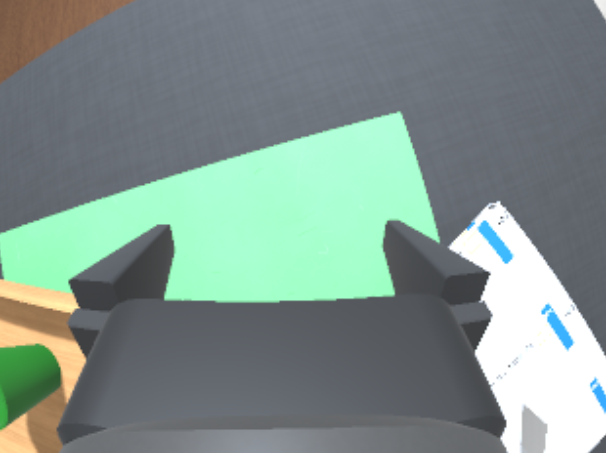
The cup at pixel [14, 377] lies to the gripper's left.
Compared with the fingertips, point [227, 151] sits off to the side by three centimetres to the left.
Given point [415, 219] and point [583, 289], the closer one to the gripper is point [415, 219].
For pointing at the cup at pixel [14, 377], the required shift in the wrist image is down.
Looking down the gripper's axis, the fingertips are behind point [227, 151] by fourteen centimetres.
